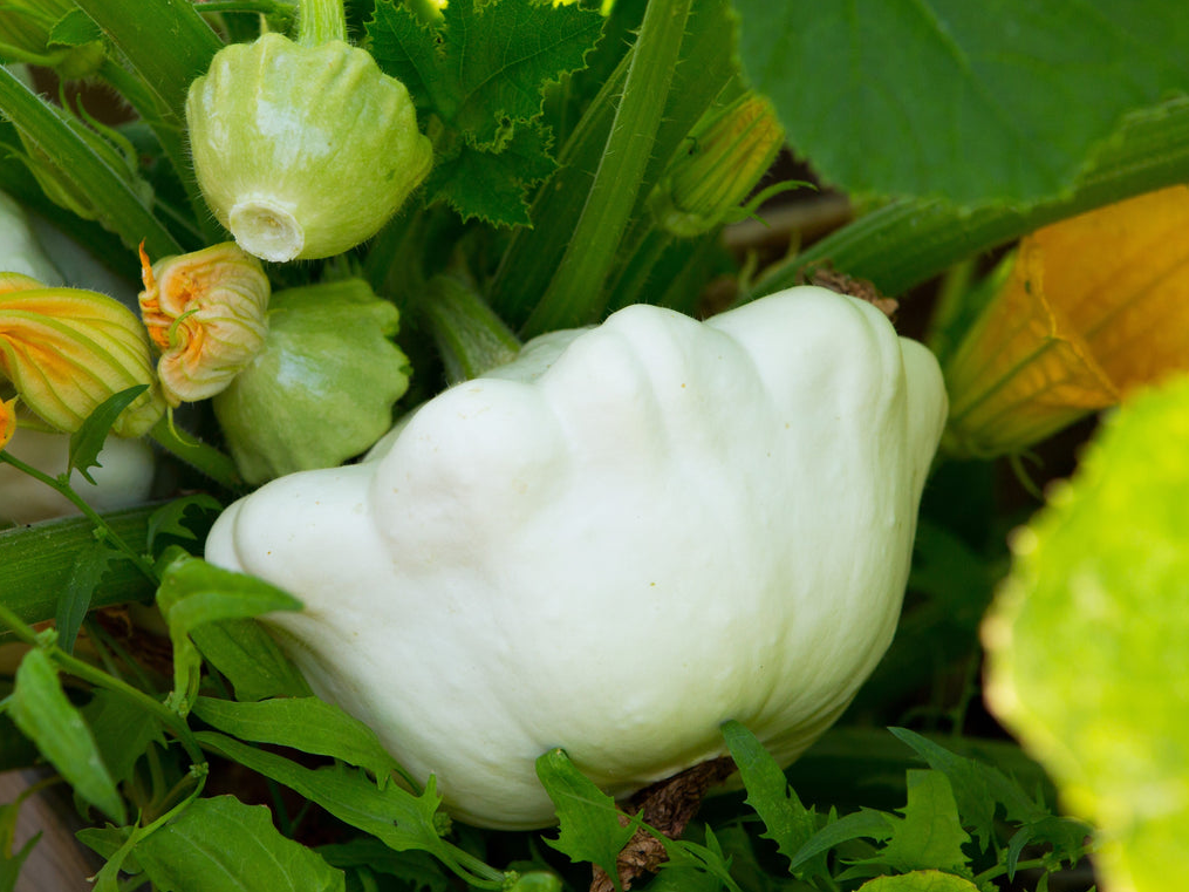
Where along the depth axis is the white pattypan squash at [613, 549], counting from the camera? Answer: approx. 40.8 cm
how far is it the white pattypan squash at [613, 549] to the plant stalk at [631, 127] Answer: approx. 9.2 cm
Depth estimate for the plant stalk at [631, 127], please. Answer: approx. 43.3 cm
